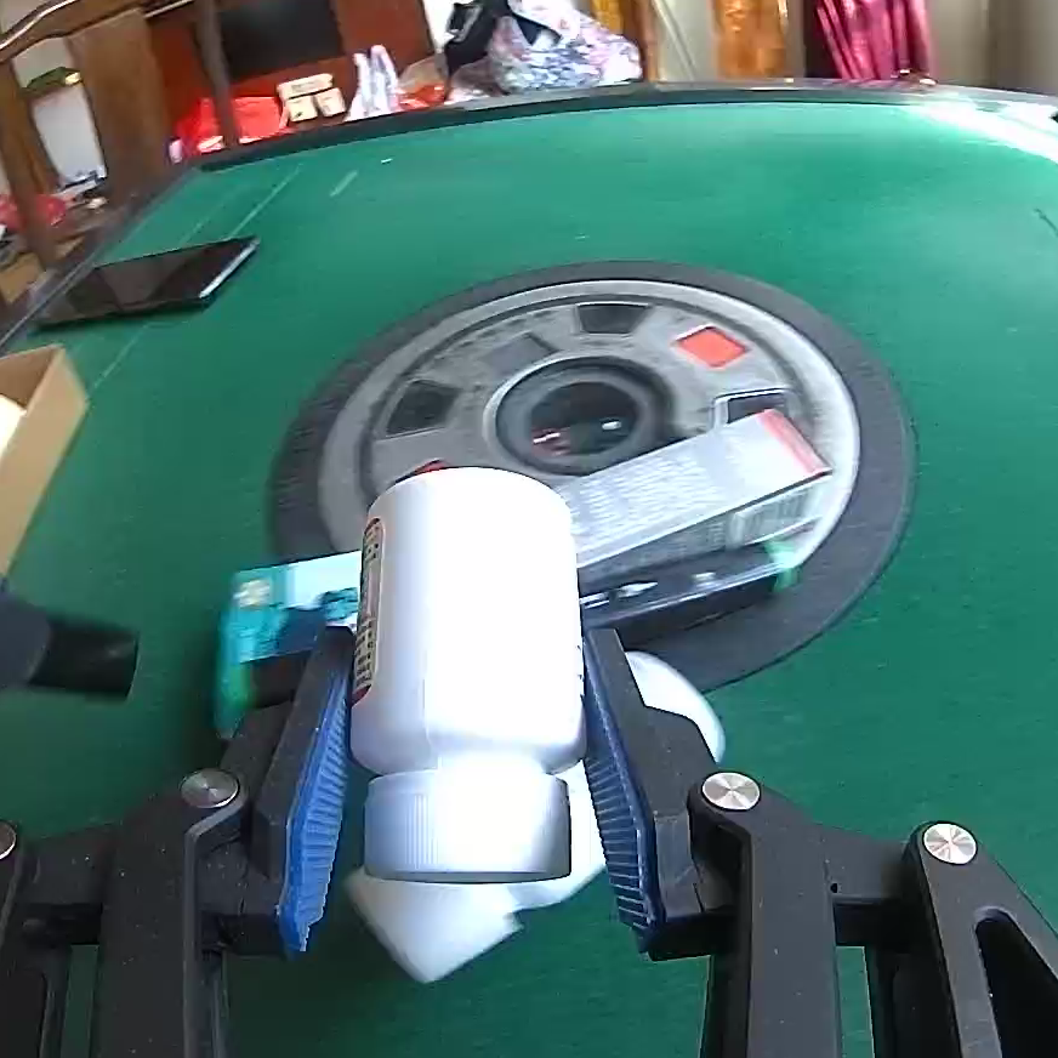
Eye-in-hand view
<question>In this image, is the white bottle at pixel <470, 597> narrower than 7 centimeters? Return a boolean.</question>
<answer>True</answer>
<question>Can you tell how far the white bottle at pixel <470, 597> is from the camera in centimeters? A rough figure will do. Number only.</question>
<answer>10</answer>
